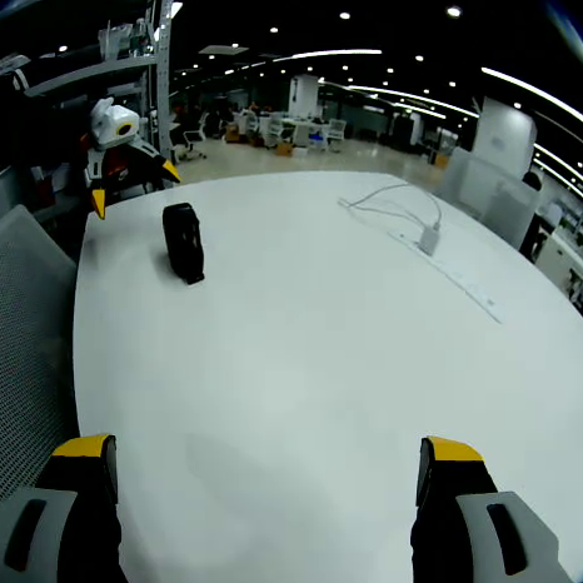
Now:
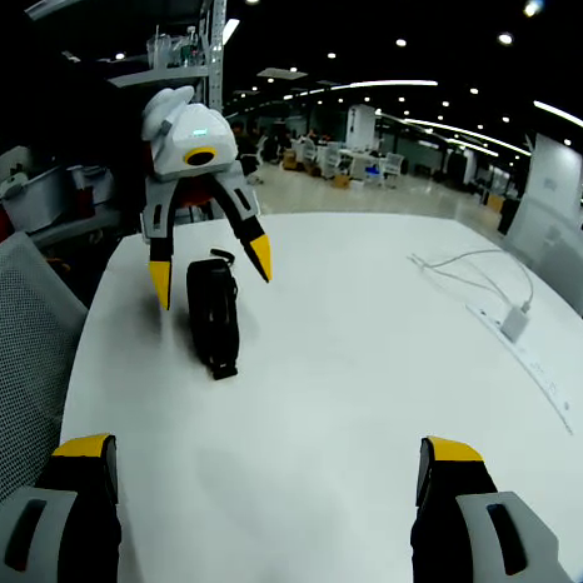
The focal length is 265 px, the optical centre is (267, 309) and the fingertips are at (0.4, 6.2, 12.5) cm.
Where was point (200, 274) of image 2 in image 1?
[172, 213]
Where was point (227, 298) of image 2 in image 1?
[193, 225]
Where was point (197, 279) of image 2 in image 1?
[169, 218]
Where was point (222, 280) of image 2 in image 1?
[188, 214]
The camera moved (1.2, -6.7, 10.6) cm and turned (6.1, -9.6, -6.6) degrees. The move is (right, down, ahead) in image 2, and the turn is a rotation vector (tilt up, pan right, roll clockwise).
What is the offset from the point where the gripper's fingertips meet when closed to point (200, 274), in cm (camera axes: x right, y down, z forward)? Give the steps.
Match in image 1: (172, 213)
Lens distortion: too large to triangulate
Estimated depth ~ 24.8 cm
Right of the camera = (x - centre x) * depth / focal length = (200 - 267) * 24.8 / 265 = -6.3 cm
Down from the camera = (y - centre y) * depth / focal length = (274 - 309) * 24.8 / 265 = -3.3 cm
From the fingertips = (right, down, depth) - fingertips = (-6.3, -3.3, 24.8) - (0.4, 6.2, 12.5) = (-6.7, -9.5, 12.3) cm
Between the fingers? no
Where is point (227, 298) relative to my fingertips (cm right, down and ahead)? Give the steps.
Match in image 1: (193, 225)
Lens distortion: too large to triangulate
Estimated depth ~ 24.6 cm
Right of the camera = (x - centre x) * depth / focal length = (227 - 267) * 24.6 / 265 = -3.7 cm
Down from the camera = (y - centre y) * depth / focal length = (298 - 309) * 24.6 / 265 = -1.0 cm
From the fingertips = (right, down, depth) - fingertips = (-3.7, -1.0, 24.6) - (0.4, 6.2, 12.5) = (-4.1, -7.2, 12.1) cm
Between the fingers? no
